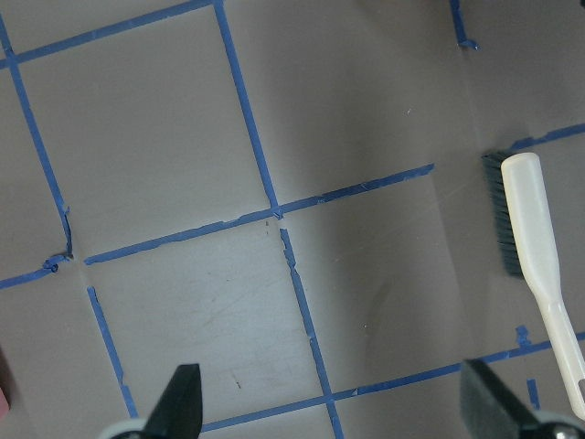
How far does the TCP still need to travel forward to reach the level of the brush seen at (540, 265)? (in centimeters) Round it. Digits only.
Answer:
27
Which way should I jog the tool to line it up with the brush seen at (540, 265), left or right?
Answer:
right
